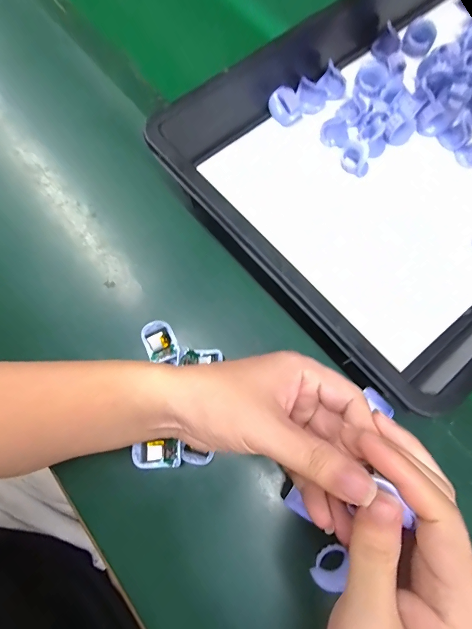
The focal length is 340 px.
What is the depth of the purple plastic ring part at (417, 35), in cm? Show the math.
Opposite edges: (428, 19), (409, 56)
Physical span ≈ 5.3 cm
Span in pixels = √((428 − 409)² + (56 − 19)²) = 42 px
Distance = focal length × physical span ÷ span in pixels = 340 × 5.3 ÷ 42 = 42.9 cm
